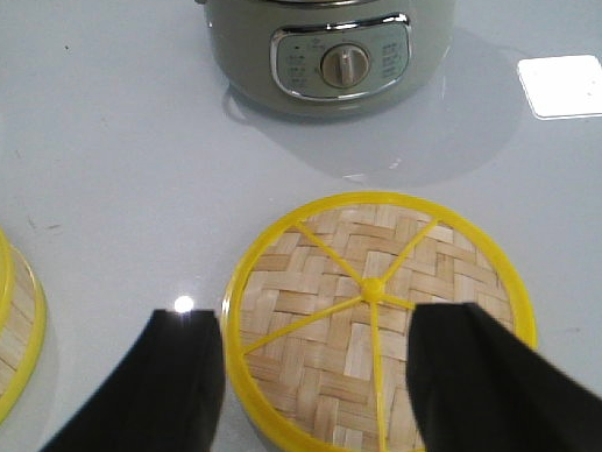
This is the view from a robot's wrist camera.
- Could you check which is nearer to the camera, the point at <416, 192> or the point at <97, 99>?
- The point at <416, 192>.
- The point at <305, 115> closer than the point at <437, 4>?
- Nope.
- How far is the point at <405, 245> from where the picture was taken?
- Roughly 43.6 cm.
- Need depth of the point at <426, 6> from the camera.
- Roughly 47.7 cm.
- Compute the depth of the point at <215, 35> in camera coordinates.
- Roughly 52.7 cm.
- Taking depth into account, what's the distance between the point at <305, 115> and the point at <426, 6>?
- Roughly 15.8 cm.
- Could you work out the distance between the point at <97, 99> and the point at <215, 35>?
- Roughly 16.6 cm.
